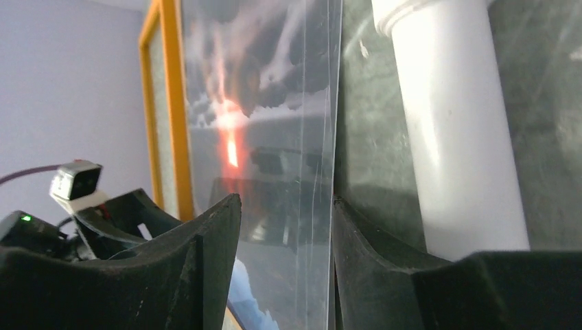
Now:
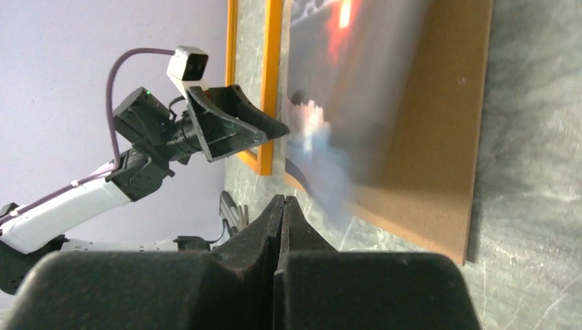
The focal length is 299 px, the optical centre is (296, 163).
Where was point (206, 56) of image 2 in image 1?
[99, 169]
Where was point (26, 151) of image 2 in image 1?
out of view
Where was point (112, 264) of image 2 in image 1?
on the gripper
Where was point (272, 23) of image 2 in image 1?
[175, 121]
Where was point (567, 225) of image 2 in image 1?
out of view
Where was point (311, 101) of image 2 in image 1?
hidden
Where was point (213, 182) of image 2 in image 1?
hidden
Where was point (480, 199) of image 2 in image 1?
out of view
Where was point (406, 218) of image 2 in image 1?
out of view
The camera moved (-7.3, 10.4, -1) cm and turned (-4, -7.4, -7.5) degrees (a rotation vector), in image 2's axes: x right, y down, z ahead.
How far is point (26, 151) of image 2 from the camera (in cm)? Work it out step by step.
Same point in image 1: out of view, so can't triangulate
Depth by eye ≈ 71.4 cm
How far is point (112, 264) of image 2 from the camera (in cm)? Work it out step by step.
Same point in image 1: it moves with the camera, so can't triangulate
Depth by eye ≈ 3.4 cm
